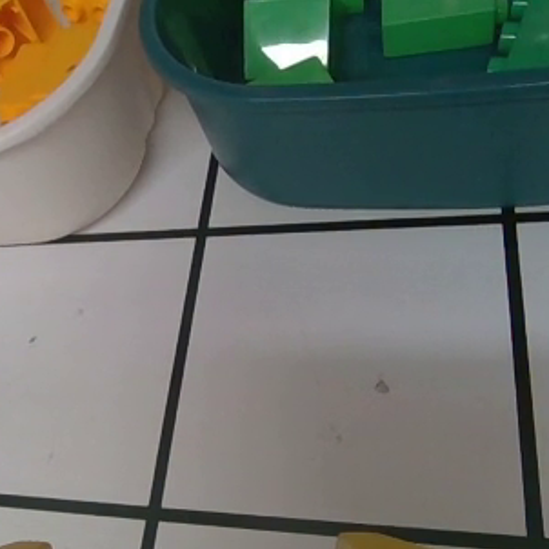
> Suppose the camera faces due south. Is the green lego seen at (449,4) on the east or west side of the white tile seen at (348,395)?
west
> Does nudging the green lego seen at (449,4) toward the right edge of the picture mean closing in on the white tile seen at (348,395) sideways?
no
